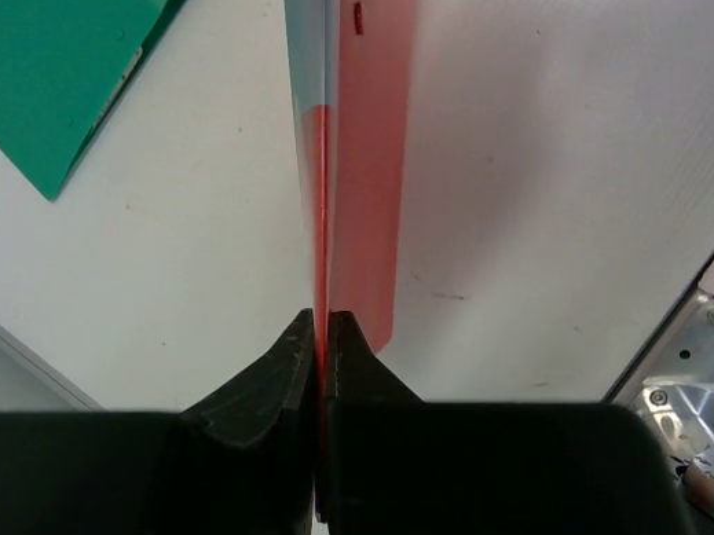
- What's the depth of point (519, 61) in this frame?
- 13.8 inches
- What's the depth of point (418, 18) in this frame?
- 14.3 inches
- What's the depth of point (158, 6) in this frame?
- 15.9 inches
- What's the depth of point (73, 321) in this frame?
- 19.0 inches
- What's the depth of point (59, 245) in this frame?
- 18.7 inches
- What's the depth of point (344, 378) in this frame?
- 3.8 inches
